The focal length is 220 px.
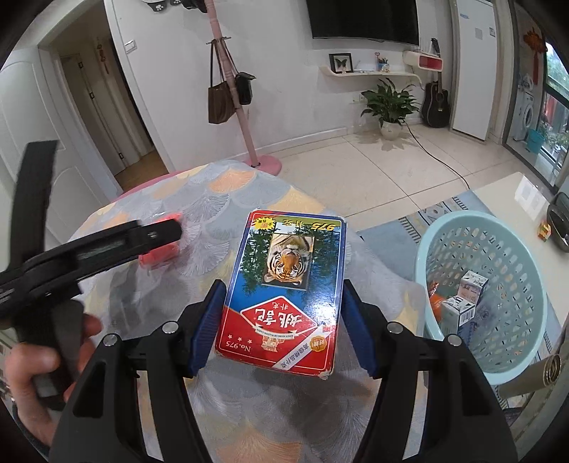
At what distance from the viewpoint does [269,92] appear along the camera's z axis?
137.2cm

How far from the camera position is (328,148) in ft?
5.40

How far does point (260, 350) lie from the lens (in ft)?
0.30

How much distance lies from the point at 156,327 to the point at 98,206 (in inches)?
79.72

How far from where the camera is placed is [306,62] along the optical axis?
49.17 inches

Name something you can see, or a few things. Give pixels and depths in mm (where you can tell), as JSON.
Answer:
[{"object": "basket", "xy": [498, 367]}, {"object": "card box", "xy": [284, 285], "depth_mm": 104}]

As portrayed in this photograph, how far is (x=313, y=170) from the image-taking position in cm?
147.6

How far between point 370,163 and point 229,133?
3.507 ft

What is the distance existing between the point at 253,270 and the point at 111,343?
0.08 metres

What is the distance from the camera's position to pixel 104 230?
95 mm

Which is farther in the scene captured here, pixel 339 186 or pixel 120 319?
pixel 339 186

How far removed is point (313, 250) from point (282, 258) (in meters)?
0.02

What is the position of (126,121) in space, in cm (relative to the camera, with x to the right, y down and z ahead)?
(-211.8, -147.8, 209.1)

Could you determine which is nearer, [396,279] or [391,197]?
[396,279]

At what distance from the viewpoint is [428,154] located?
1.43 metres

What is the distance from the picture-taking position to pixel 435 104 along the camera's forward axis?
1.57 metres

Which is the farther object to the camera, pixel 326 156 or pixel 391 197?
pixel 326 156

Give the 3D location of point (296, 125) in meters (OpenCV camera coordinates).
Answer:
(0.094, -0.852, 1.614)
